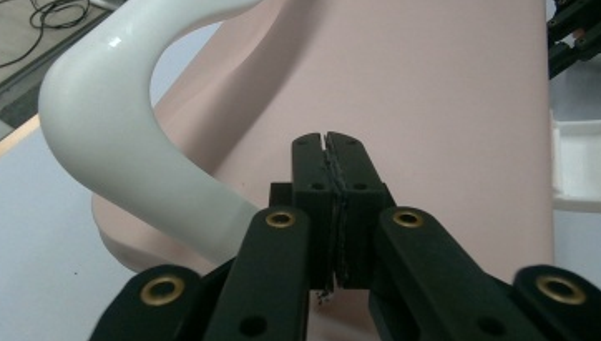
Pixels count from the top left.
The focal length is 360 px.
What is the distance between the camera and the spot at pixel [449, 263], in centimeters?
6.4
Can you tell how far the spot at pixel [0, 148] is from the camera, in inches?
14.3
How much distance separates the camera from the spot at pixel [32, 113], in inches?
52.9
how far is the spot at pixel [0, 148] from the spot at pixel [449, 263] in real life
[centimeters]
44.9
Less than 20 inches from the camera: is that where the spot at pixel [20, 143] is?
Yes
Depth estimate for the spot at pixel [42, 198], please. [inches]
12.0
